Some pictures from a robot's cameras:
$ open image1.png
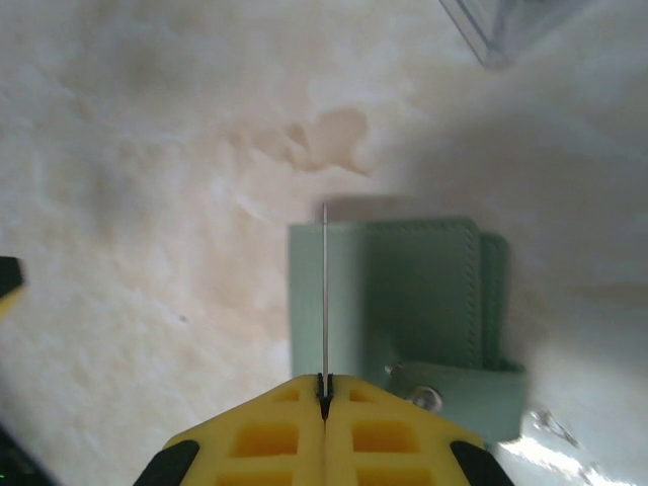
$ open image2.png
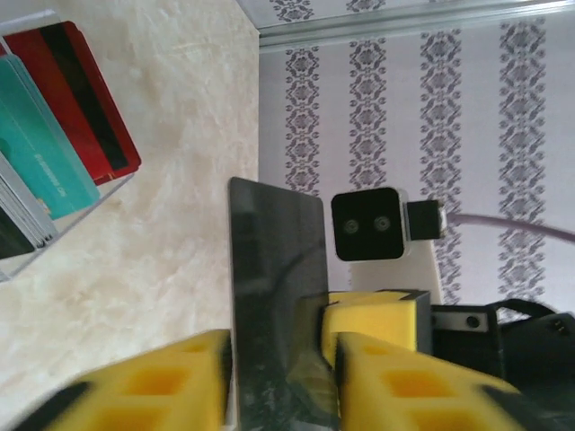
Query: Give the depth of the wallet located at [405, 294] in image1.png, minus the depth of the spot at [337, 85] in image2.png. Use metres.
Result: -0.58 m
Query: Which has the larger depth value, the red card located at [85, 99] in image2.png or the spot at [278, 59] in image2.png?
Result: The spot at [278, 59] in image2.png
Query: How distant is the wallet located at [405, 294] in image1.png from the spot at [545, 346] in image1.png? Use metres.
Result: ~0.05 m
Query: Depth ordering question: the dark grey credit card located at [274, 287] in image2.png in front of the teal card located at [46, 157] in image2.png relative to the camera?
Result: Yes
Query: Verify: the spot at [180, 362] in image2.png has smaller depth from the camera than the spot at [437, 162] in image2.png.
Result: Yes
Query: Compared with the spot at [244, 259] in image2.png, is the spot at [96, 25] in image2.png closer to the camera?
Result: No
